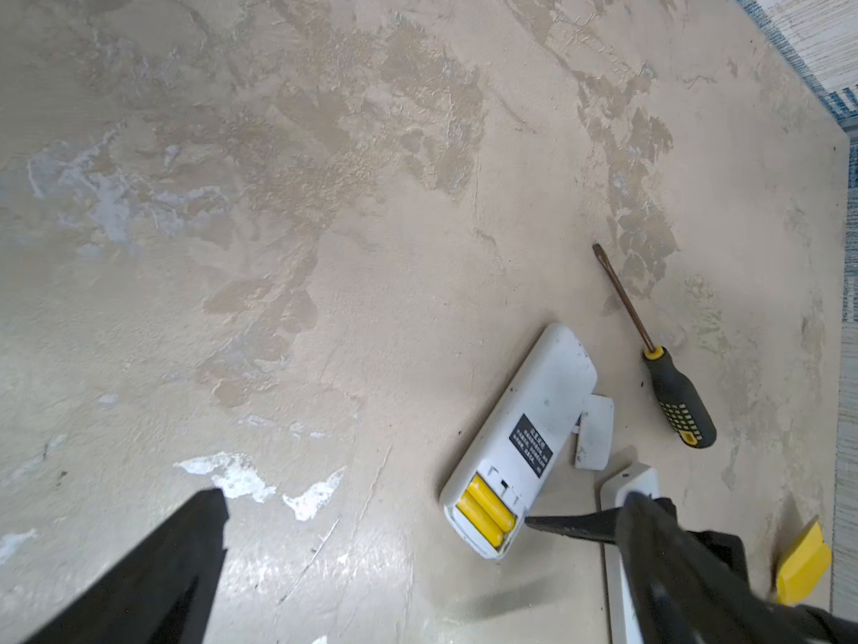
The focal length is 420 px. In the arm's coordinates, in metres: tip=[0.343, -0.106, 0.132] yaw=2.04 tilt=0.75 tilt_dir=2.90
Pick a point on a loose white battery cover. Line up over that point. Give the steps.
Loose white battery cover: pixel (594, 438)
Where the gripper would land: (282, 411)
Gap right in the image ~ 0.220 m
Gap up in the image ~ -0.044 m
Image right, in the arm's axes = (cos(yaw), sin(yaw)) = (cos(2.04), sin(2.04)) = (-0.452, 0.892)
Image up, in the arm's axes = (-sin(yaw), cos(yaw)) = (-0.892, -0.452)
Move = gap right * image right + gap up * image up = 0.220 * (-0.452, 0.892) + (-0.044) * (-0.892, -0.452) = (-0.060, 0.216) m
Goal = tip + move = (0.343, -0.106) + (-0.060, 0.216) = (0.283, 0.110) m
Length of the move = sqrt((-0.060)**2 + 0.216**2) = 0.224 m
Lined up before moving (within 0.02 m)? 0.224 >= 0.02, so no
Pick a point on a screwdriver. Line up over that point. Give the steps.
Screwdriver: pixel (669, 379)
Where the gripper would land: (282, 411)
Gap right in the image ~ 0.296 m
Gap up in the image ~ -0.010 m (as if seen from straight overhead; perspective puts the point's pixel above the landing spot)
Image right, in the arm's axes = (cos(yaw), sin(yaw)) = (cos(2.04), sin(2.04)) = (-0.452, 0.892)
Image up, in the arm's axes = (-sin(yaw), cos(yaw)) = (-0.892, -0.452)
Move = gap right * image right + gap up * image up = 0.296 * (-0.452, 0.892) + (-0.010) * (-0.892, -0.452) = (-0.125, 0.269) m
Goal = tip + move = (0.343, -0.106) + (-0.125, 0.269) = (0.218, 0.163) m
Length of the move = sqrt((-0.125)**2 + 0.269**2) = 0.297 m
Lined up before moving (within 0.02 m)? 0.297 >= 0.02, so no
